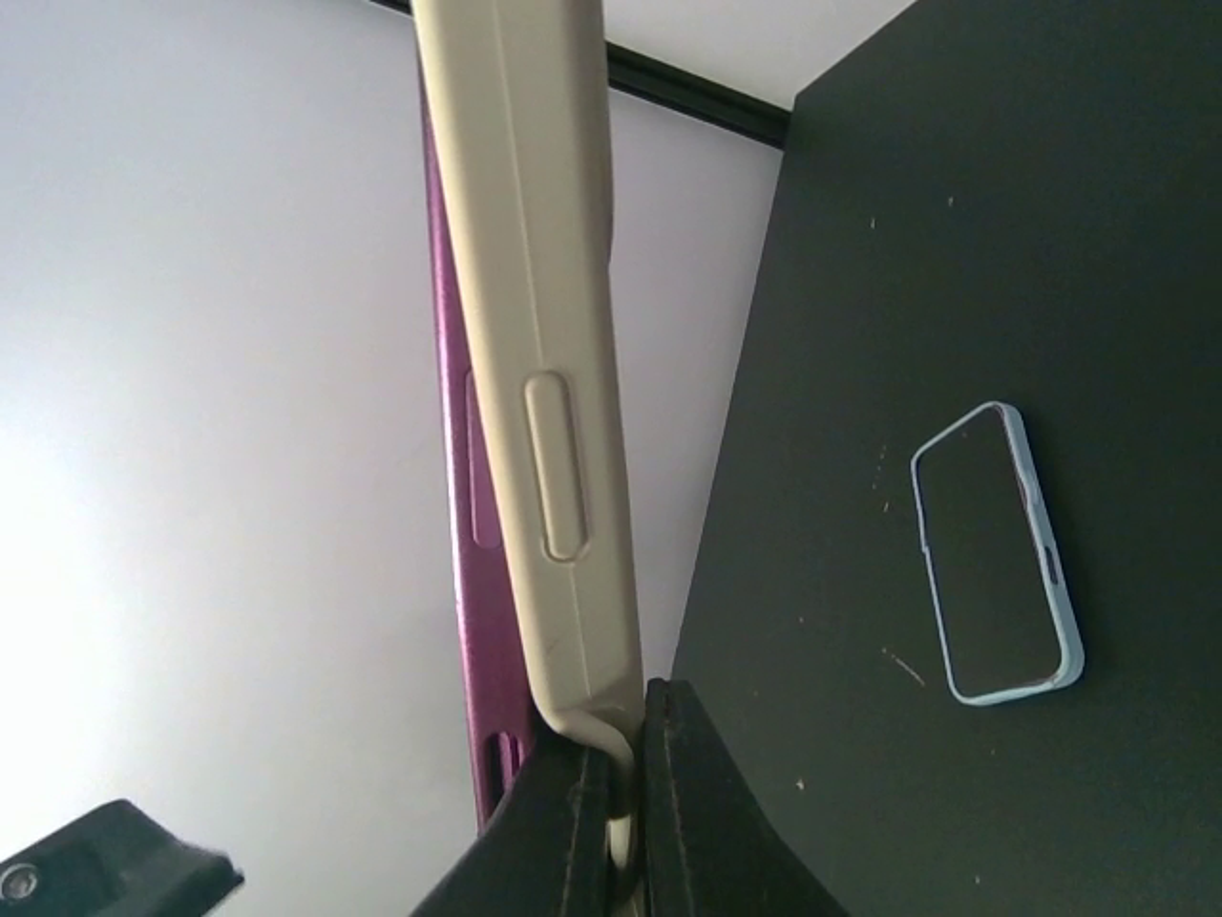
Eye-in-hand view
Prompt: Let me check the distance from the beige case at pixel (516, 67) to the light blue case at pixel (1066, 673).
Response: 371 millimetres

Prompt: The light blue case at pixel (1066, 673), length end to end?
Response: 154 millimetres

